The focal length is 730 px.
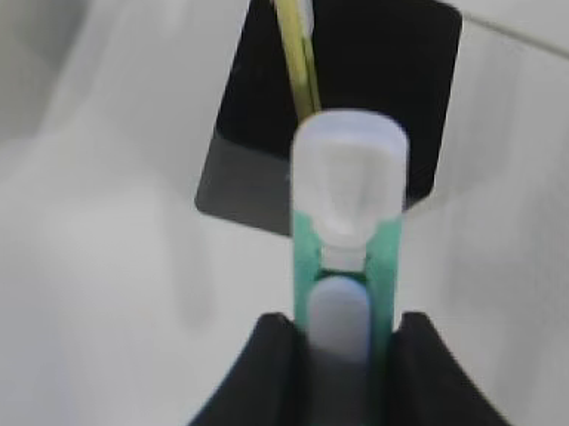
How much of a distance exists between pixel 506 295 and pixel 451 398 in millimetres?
269

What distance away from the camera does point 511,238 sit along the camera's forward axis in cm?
34.9

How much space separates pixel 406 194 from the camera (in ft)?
0.789

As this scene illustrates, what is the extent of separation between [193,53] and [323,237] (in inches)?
10.20

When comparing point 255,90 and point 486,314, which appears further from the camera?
point 486,314

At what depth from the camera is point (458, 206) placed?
34.9 centimetres

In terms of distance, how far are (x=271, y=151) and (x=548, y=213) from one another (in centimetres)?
18.5

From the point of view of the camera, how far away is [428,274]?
338mm

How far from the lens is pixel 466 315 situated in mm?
337

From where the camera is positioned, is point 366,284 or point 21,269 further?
point 21,269

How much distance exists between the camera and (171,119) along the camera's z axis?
33.5cm

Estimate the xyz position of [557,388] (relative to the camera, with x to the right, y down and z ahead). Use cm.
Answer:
(12.8, 8.2, 33.6)

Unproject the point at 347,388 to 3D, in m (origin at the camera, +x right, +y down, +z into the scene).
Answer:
(0.009, 0.026, 0.109)

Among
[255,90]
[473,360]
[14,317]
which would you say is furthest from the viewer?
[473,360]

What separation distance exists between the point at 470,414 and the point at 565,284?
288 mm

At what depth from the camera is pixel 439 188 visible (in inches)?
13.74

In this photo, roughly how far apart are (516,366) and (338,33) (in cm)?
18.0

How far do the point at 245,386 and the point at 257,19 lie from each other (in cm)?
17.5

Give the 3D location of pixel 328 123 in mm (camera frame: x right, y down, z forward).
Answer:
(6, -12, 99)

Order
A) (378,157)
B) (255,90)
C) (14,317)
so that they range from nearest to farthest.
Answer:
(378,157) < (255,90) < (14,317)

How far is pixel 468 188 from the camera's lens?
0.351 metres

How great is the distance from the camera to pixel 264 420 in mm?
86
